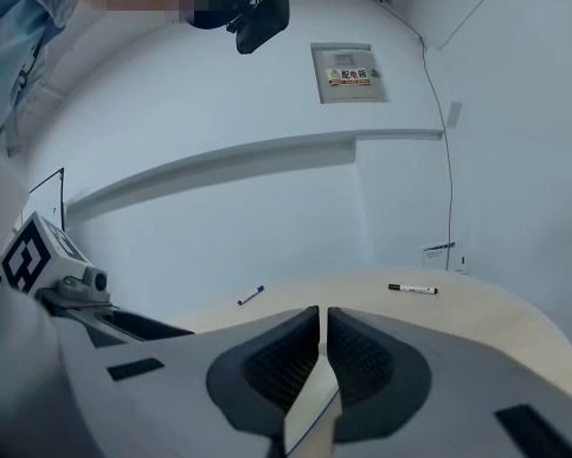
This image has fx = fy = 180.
Looking through the camera, the point at (250, 144) is about 101.0 centimeters away.
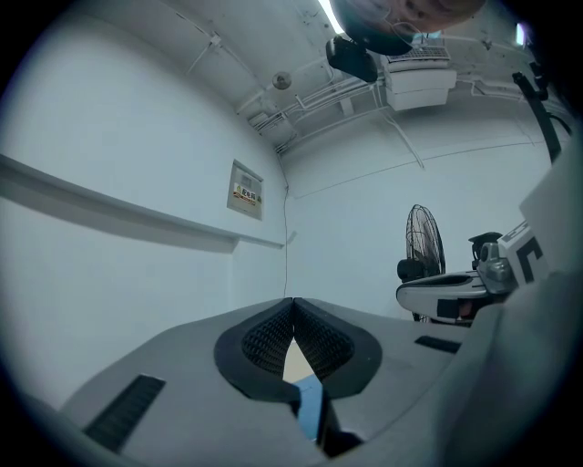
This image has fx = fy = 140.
Looking through the camera, the point at (345, 275) is about 145.0 centimeters away.
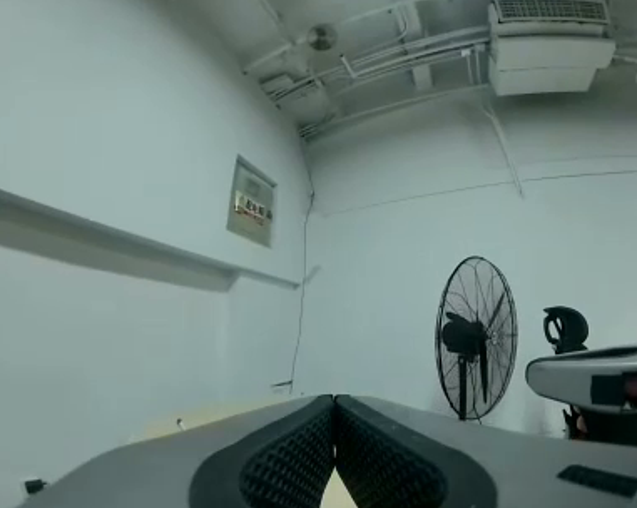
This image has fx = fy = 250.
Looking through the camera, the point at (350, 238) is about 226.1 centimeters away.
